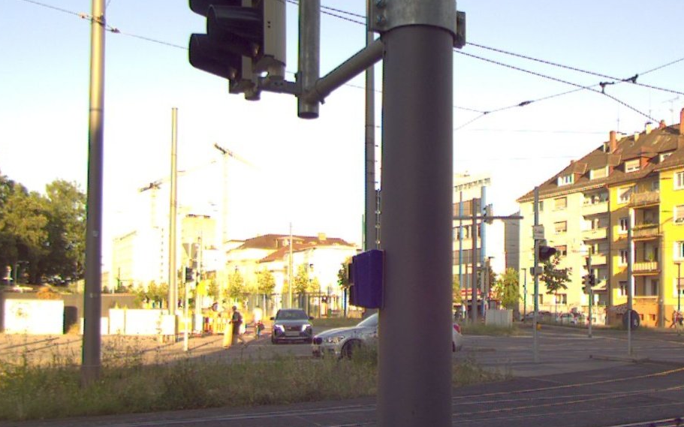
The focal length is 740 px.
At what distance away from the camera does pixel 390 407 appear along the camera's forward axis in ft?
32.1

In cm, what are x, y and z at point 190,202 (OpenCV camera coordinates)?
(-722, -48, 3652)

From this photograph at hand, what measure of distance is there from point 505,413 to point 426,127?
7446 mm

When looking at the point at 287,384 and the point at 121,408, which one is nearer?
the point at 121,408

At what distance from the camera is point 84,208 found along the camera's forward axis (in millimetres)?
12374

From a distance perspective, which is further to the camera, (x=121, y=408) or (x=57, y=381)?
(x=57, y=381)

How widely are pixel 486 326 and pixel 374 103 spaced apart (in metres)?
39.4

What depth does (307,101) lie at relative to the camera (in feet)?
12.0

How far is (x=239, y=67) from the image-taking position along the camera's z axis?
371 cm

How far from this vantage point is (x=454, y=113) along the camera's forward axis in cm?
253

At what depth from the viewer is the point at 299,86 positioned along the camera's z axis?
363 centimetres

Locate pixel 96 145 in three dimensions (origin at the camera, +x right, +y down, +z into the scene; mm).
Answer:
(-3989, -1050, 12645)

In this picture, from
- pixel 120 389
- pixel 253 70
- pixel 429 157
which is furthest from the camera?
pixel 120 389

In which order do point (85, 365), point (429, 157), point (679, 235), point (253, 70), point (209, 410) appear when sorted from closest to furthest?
point (429, 157) → point (253, 70) → point (209, 410) → point (85, 365) → point (679, 235)

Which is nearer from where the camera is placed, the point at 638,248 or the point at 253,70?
the point at 253,70

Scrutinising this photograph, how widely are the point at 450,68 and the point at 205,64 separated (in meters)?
1.66

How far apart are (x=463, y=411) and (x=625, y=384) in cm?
455

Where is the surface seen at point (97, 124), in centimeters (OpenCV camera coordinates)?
(-396, -137, 1264)

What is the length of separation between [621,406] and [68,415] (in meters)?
7.30

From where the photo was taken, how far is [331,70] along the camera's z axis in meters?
3.31

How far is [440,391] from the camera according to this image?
11.7 meters

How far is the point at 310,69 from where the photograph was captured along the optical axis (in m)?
3.56

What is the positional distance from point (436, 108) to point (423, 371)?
12.6m
